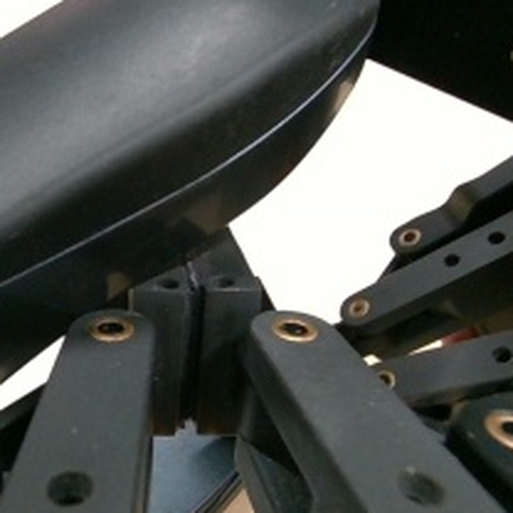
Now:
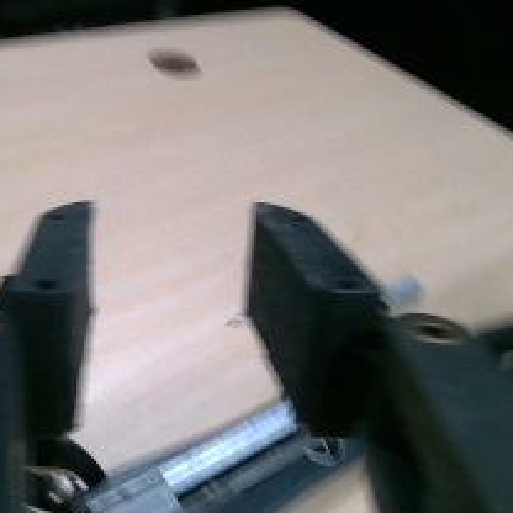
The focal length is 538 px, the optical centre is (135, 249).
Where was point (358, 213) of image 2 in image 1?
hidden
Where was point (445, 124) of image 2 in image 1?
hidden
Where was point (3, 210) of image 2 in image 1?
out of view
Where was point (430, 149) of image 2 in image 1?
hidden
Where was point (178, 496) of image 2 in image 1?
out of view
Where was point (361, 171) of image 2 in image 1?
hidden
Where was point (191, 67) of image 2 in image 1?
out of view
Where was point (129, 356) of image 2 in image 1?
out of view
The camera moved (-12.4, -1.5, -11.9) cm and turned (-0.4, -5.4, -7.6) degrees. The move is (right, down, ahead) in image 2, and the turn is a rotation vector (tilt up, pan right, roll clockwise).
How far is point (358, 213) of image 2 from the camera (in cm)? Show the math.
Same point in image 1: hidden, so can't triangulate
Estimated depth: about 39.9 cm
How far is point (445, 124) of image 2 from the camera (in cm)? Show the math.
Same point in image 1: hidden, so can't triangulate
Estimated depth: about 52.7 cm
